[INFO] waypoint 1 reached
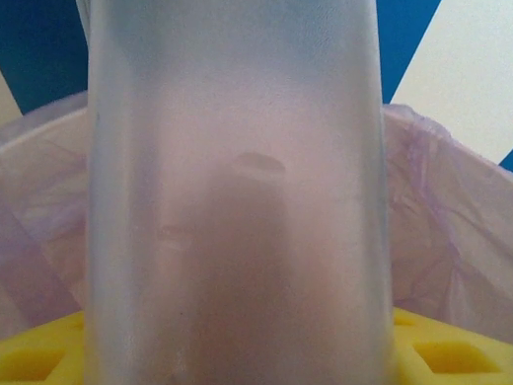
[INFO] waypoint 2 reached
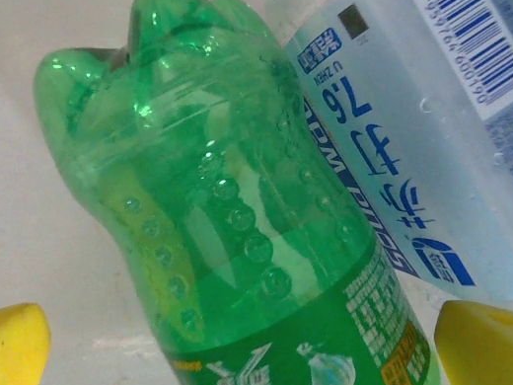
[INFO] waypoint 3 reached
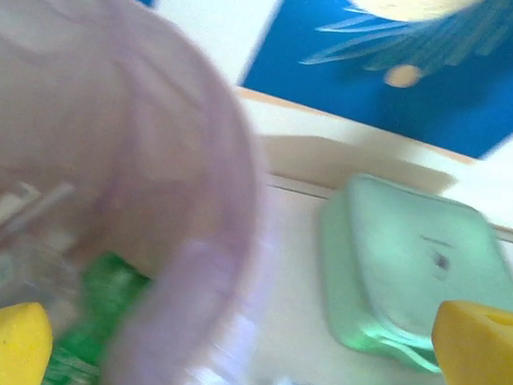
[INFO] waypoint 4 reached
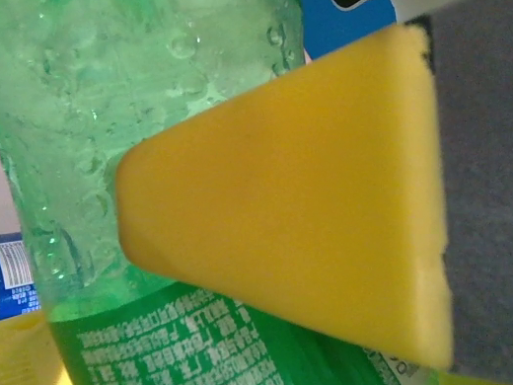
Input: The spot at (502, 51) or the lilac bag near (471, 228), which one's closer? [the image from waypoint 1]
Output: the lilac bag near (471, 228)
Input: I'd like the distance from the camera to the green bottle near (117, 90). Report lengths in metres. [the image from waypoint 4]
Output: ~0.064 m
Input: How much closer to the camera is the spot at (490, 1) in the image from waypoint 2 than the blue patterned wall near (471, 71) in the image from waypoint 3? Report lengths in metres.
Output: 0.411 m
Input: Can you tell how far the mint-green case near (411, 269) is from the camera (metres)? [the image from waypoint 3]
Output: ~0.491 m
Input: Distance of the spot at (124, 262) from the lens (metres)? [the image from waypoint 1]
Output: ~0.064 m
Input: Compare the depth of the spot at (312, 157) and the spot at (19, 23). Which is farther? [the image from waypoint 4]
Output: the spot at (19, 23)
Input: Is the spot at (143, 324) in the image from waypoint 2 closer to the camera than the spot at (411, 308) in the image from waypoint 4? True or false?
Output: false
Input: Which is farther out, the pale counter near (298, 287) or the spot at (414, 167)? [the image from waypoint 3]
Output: the spot at (414, 167)
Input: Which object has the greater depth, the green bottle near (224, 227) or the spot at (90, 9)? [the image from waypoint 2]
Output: the spot at (90, 9)
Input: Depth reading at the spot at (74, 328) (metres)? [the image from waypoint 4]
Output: ~0.066 m
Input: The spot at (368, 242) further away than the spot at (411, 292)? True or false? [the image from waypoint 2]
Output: false
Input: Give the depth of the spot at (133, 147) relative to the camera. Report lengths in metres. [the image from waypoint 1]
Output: ~0.065 m
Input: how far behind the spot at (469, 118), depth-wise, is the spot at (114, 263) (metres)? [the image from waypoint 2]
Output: ~0.046 m
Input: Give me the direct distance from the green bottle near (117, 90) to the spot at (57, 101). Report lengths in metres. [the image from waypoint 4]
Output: ~0.010 m
